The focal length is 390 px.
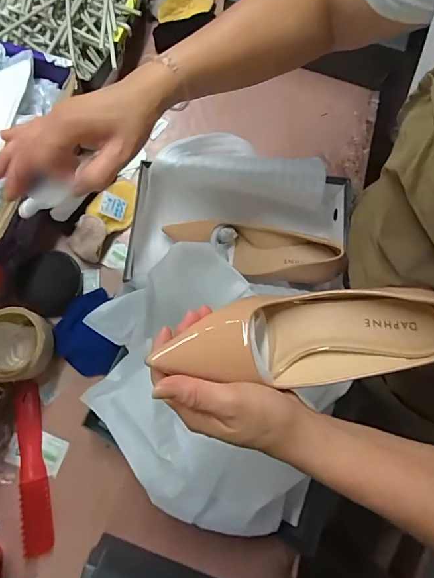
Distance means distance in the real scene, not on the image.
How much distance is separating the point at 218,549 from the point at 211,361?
1.158ft

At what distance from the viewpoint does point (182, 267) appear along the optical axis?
492 mm

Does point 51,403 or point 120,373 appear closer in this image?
point 120,373

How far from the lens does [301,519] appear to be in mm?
561

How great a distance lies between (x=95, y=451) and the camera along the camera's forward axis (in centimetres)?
55.8

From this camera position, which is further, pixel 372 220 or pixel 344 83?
pixel 344 83

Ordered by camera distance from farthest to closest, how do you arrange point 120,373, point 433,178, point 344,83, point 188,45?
point 344,83, point 120,373, point 188,45, point 433,178

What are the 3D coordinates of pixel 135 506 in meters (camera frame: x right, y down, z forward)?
(-0.111, 0.272, 0.560)

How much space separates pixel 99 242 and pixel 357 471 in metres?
0.412

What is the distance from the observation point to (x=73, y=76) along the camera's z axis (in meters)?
0.483

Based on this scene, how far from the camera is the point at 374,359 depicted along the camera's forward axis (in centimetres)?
36.4

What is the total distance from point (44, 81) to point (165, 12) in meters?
0.306

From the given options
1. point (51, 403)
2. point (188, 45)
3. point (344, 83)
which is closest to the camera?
point (188, 45)

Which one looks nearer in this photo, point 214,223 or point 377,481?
point 377,481

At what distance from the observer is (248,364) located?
0.334 meters

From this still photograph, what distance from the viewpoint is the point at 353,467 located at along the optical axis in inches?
12.58

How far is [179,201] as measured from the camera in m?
0.580

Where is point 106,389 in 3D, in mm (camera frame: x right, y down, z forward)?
(-133, 112, 476)

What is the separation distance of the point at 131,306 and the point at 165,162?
202 millimetres

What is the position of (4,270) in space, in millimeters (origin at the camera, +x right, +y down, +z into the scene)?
(-296, -28, 518)

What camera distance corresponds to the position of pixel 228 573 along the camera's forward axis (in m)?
0.552

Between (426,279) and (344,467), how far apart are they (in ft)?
0.524

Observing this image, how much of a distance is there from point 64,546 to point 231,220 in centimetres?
47.6
